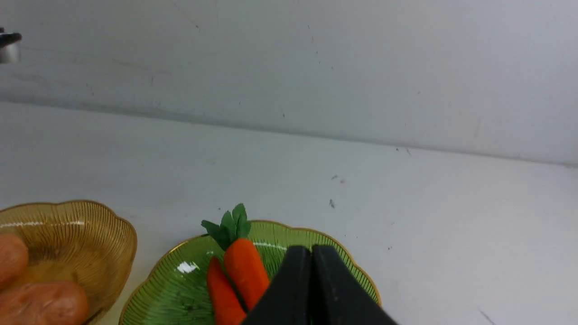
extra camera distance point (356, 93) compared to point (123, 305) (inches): 11.2
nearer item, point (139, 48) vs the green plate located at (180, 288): green plate located at (180, 288)
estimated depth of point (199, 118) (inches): 29.0
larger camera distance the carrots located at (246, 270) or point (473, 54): point (473, 54)
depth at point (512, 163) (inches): 25.6
